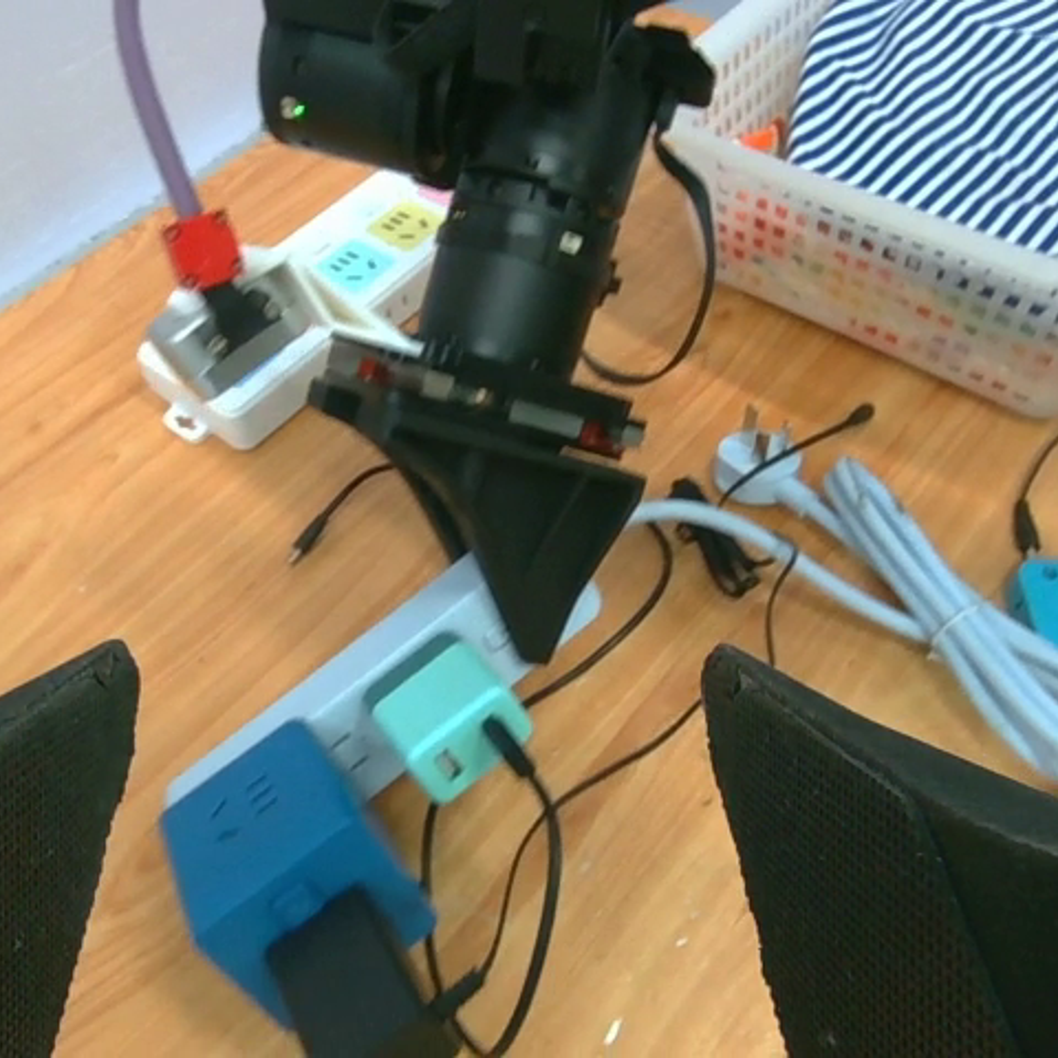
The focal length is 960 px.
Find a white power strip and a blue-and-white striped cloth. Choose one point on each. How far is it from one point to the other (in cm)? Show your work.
White power strip: at (450, 607), depth ~ 33.6 cm
Blue-and-white striped cloth: at (1028, 115), depth ~ 50.4 cm
Difference across the image ~ 40.3 cm
Depth difference = 50.4 - 33.6 = 16.8 cm
Distance = sqrt(difference across the image**2 + depth difference**2) = sqrt(40.3**2 + 16.8**2) = 43.7 cm
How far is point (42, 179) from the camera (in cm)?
57.4
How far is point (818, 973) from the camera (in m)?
0.104
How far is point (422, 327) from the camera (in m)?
0.314
